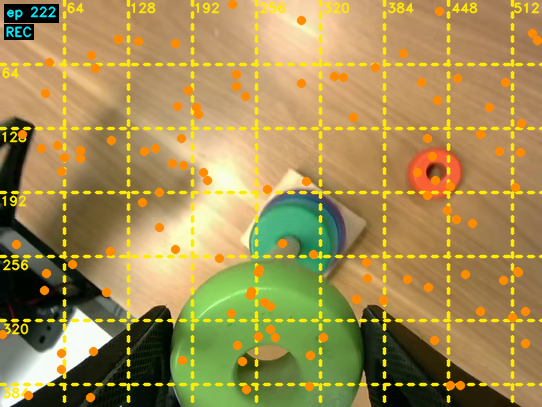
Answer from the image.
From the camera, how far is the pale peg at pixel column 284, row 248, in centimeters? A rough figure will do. 20
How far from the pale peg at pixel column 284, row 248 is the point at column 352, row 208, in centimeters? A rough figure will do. 13
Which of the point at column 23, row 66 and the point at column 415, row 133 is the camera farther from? point at column 23, row 66
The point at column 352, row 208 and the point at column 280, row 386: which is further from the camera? point at column 352, row 208
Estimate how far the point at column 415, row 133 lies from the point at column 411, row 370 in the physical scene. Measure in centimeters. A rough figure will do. 27
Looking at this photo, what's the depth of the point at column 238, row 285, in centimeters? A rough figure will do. 8
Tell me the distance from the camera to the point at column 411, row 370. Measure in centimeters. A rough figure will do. 6
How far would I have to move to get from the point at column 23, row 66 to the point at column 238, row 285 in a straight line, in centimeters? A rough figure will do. 43
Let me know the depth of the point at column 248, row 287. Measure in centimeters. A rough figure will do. 8
